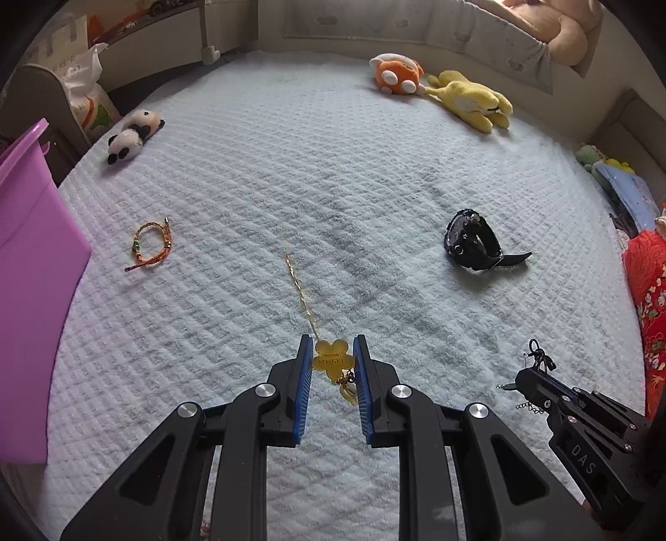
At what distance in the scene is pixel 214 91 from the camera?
441mm

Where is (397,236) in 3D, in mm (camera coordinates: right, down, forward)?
(67, -45, 260)

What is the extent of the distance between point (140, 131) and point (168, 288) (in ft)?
1.11

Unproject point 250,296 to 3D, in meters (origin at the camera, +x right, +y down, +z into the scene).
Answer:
(-0.071, 0.015, 0.212)

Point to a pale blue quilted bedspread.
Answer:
(375, 187)

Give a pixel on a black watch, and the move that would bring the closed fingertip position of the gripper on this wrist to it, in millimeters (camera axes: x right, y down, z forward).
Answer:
(475, 241), offset (142, -71, 96)

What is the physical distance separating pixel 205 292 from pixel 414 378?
194mm

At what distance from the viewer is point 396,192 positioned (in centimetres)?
29.4

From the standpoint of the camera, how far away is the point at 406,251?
9.89 inches

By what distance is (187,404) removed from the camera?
6.7 cm

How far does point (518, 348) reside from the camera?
0.674ft

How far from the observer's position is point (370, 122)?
380 mm

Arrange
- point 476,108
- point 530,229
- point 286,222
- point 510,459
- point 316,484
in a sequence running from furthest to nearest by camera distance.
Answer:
point 476,108, point 530,229, point 286,222, point 316,484, point 510,459

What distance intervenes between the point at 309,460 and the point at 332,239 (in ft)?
0.64

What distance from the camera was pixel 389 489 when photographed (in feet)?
0.46

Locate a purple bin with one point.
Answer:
(29, 258)

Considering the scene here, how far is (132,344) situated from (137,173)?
271 mm

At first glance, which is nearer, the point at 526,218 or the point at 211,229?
the point at 211,229

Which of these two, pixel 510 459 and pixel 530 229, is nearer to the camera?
pixel 510 459

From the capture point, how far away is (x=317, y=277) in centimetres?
22.8
